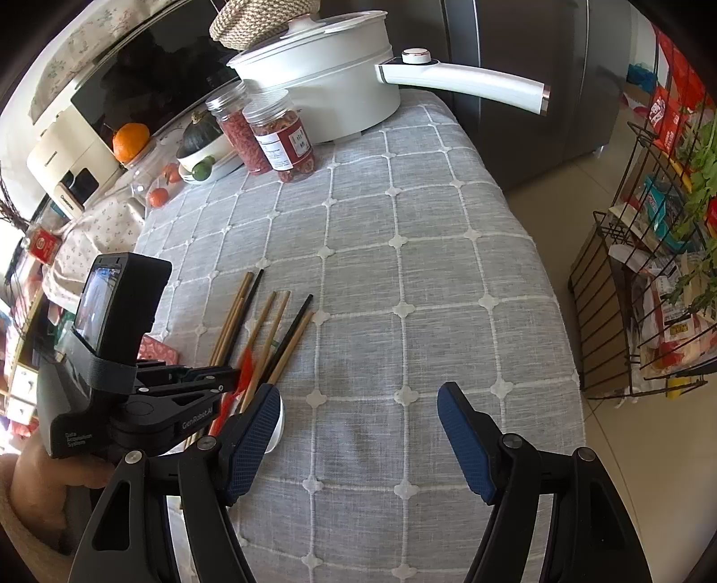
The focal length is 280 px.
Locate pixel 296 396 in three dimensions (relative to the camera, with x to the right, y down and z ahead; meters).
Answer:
(-0.052, 0.066, 0.215)

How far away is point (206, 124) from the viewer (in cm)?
31.3

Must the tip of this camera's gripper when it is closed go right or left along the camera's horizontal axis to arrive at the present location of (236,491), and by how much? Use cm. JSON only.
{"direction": "left", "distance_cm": 3.7}

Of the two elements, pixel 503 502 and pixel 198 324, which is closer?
pixel 503 502

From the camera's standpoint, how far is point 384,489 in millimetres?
170

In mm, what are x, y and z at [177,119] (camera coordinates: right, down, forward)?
(-382, -409, 369)

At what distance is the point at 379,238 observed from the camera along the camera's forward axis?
0.257 metres

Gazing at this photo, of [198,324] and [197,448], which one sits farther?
[198,324]

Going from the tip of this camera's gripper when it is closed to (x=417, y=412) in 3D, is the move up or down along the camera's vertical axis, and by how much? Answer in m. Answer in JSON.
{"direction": "down", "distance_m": 0.034}

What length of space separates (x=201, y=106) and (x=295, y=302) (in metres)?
0.530

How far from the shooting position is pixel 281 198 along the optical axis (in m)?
0.318

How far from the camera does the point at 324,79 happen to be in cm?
23.5

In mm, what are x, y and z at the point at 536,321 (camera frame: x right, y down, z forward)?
(141, 5, 189)

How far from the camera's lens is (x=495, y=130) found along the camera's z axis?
388 millimetres

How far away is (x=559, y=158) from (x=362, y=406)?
841mm

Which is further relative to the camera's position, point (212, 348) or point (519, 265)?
point (212, 348)

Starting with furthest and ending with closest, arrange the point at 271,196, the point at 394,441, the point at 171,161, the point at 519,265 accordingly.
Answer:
the point at 171,161 → the point at 271,196 → the point at 519,265 → the point at 394,441

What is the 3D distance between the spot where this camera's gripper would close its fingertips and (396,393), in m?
0.075

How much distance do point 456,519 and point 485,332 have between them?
143mm

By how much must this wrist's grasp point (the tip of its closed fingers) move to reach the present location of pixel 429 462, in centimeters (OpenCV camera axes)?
(4.8, 6.6, 4.1)

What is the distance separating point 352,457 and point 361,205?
9.54 inches

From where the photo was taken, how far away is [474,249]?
228 millimetres

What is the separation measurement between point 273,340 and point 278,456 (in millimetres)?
102

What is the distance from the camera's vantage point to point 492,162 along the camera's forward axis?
1.516 ft

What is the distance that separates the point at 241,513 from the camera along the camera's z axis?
0.180 m

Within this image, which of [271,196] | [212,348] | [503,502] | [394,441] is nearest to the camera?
[503,502]

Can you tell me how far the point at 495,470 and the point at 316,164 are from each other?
37.4 centimetres
